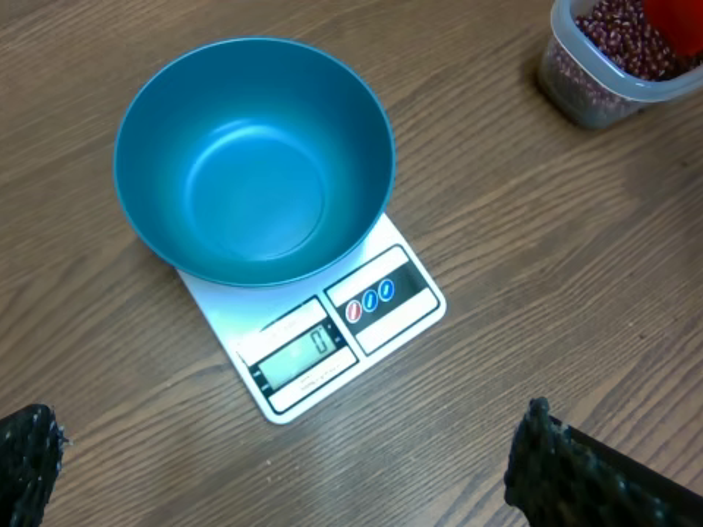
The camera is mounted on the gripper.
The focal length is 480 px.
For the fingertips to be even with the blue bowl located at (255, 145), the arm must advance 28.6 centimeters.
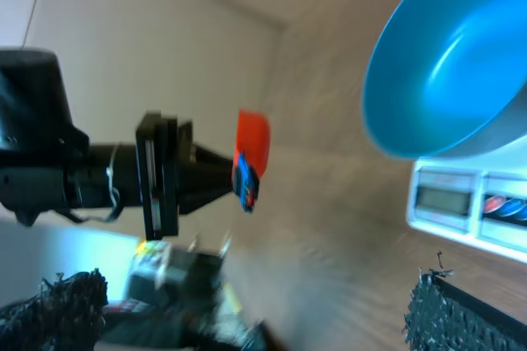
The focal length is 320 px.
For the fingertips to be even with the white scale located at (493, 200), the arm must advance 15.6 centimeters.
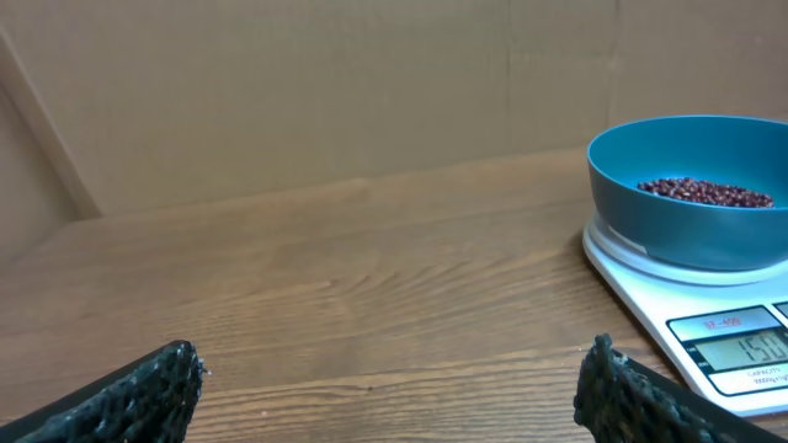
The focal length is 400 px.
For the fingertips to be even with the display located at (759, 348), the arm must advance 11.8 centimeters.
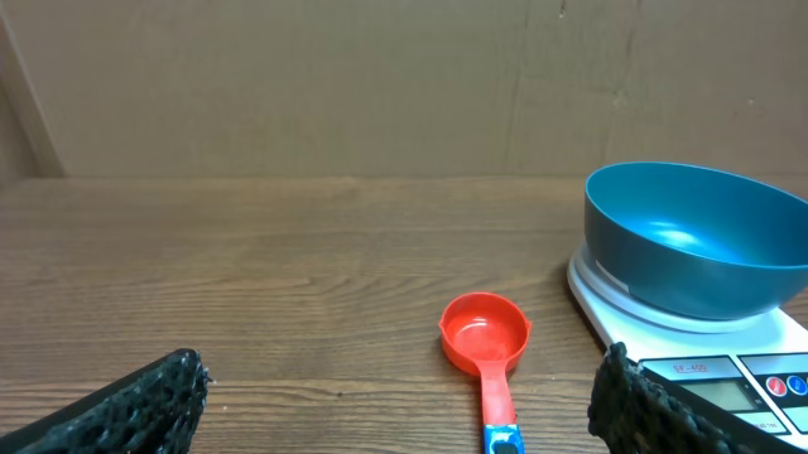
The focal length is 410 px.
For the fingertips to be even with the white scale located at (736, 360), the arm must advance 14.4 centimeters.
